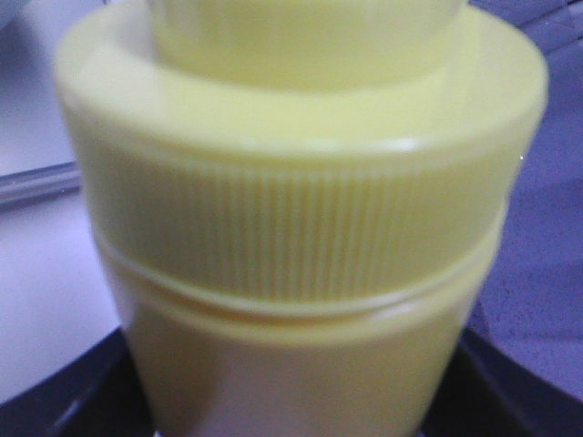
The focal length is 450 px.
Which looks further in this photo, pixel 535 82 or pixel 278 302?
pixel 535 82

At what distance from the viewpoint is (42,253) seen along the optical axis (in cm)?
20.6

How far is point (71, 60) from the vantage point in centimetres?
6.3

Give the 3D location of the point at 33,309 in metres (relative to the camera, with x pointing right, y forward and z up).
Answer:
(-0.112, 0.198, -0.045)

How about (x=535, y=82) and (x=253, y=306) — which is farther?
(x=535, y=82)

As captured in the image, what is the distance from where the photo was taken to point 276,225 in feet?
0.13

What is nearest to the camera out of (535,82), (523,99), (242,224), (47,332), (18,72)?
(242,224)

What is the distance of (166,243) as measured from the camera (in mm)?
44

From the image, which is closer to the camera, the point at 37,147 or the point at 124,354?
the point at 124,354

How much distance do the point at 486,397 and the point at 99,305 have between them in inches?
7.74

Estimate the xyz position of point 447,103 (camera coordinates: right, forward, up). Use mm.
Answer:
(21, 60, 14)

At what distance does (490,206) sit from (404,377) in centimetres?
3.1

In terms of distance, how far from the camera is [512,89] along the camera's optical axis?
0.10 m

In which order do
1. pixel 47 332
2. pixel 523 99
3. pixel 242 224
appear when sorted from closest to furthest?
pixel 242 224, pixel 523 99, pixel 47 332

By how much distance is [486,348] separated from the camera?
0.05 metres

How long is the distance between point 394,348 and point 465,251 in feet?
0.07

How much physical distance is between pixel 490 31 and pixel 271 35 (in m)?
0.14

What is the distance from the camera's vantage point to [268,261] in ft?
0.14

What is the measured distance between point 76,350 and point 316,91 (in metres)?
0.20

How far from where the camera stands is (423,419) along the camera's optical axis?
0.07 m

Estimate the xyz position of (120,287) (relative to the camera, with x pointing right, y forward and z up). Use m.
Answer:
(-0.019, 0.051, -0.009)

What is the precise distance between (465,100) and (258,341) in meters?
0.05

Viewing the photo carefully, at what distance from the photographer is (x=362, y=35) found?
5.1 centimetres
